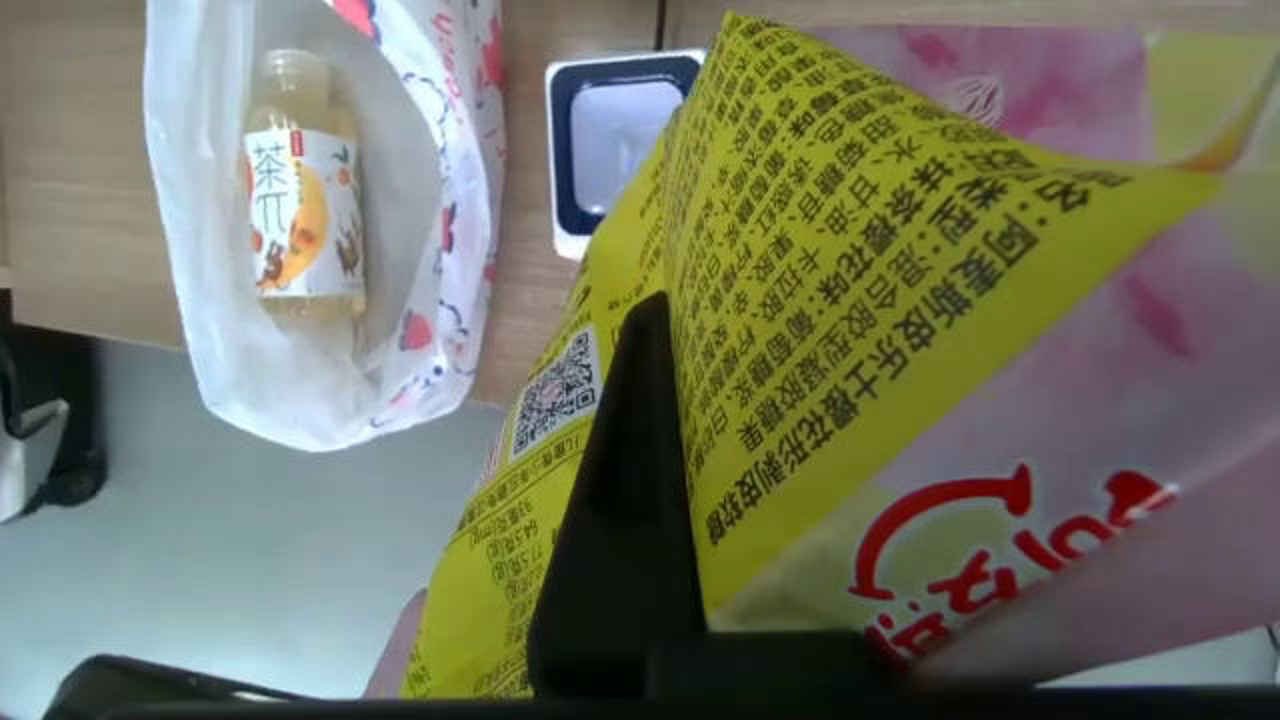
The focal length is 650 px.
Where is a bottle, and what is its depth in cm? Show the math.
Pixel: (301, 123)
Edge pixels: (292, 50), (312, 317)
Apparent size = √((312 - 292)² + (317 - 50)²) = 268 px
Real size ≈ 17.8 cm
Depth = focal length · real size / apparent size = 650 · 17.8 / 268 = 43.2 cm
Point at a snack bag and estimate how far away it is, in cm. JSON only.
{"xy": [945, 381], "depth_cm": 5.7}
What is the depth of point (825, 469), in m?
0.064
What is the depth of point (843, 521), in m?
0.061
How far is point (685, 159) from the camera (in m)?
0.106
